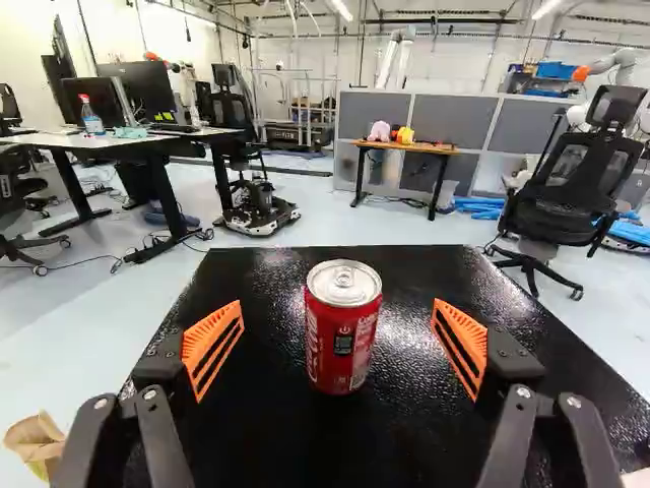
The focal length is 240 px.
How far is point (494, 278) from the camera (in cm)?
36.7
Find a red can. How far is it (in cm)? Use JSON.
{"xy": [343, 287], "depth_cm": 17.7}
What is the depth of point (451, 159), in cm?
277.3
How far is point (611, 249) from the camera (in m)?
2.234
